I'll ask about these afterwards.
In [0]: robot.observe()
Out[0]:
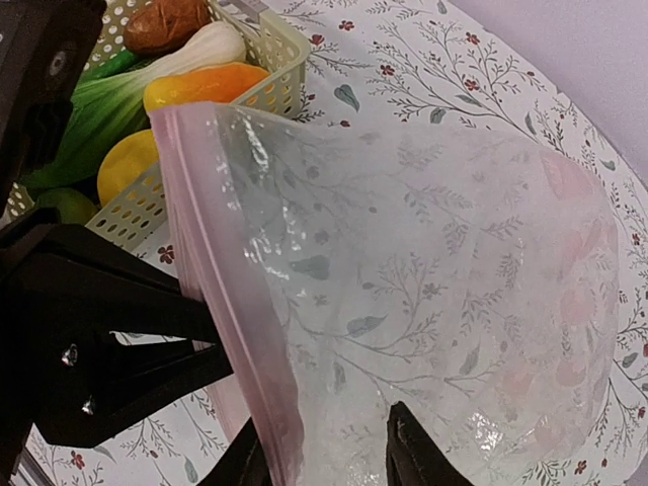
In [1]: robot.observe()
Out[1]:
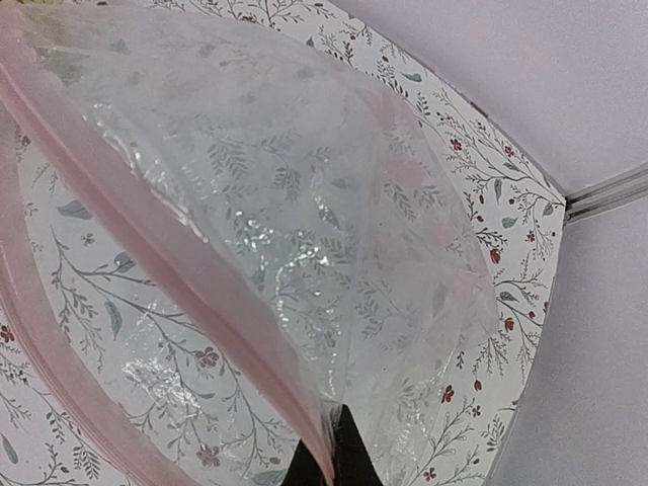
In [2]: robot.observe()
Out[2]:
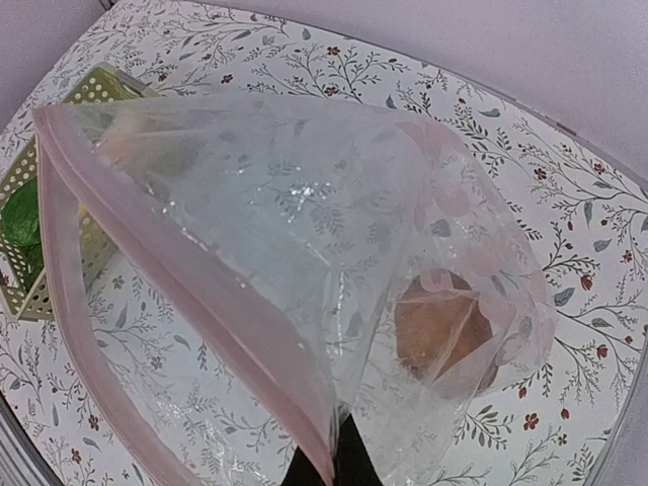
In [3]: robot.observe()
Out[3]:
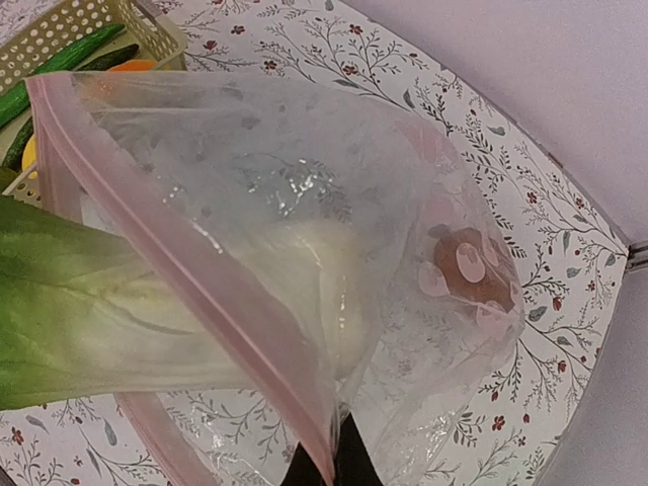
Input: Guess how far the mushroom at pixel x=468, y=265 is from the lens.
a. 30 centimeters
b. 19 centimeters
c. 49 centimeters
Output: a. 30 centimeters
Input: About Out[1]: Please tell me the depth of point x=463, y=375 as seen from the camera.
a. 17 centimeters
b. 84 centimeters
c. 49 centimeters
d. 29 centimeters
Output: d. 29 centimeters
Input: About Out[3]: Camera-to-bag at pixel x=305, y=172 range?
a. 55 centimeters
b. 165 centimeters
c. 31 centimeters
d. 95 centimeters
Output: c. 31 centimeters
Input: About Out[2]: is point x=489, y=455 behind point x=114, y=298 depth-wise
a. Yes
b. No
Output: b. No
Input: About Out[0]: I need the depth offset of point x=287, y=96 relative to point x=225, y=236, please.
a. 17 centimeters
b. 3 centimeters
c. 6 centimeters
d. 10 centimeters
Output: a. 17 centimeters
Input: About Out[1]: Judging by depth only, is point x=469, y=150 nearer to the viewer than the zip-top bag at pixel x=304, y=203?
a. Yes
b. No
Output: b. No
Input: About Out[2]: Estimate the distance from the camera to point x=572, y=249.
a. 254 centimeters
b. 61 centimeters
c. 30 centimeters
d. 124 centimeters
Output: c. 30 centimeters
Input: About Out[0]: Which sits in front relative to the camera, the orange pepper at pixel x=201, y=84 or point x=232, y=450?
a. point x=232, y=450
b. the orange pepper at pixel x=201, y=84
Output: a. point x=232, y=450
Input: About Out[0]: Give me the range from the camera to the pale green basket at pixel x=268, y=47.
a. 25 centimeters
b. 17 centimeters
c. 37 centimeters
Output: a. 25 centimeters
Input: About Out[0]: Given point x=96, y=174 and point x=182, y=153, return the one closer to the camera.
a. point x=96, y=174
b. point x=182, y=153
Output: b. point x=182, y=153
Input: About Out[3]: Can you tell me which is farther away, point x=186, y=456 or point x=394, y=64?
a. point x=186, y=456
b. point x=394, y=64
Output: b. point x=394, y=64
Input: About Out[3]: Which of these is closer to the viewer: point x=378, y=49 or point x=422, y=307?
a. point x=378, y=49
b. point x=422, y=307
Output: b. point x=422, y=307
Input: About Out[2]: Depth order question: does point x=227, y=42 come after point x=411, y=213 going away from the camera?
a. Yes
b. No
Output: a. Yes
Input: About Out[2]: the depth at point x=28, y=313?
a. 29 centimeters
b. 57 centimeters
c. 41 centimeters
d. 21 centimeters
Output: a. 29 centimeters
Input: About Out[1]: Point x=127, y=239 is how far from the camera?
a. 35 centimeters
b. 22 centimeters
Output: b. 22 centimeters
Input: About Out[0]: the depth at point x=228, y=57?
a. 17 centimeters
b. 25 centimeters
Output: b. 25 centimeters
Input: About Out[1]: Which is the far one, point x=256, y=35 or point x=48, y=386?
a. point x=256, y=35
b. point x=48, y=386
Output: a. point x=256, y=35
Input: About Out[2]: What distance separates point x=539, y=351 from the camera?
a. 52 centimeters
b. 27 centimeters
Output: b. 27 centimeters
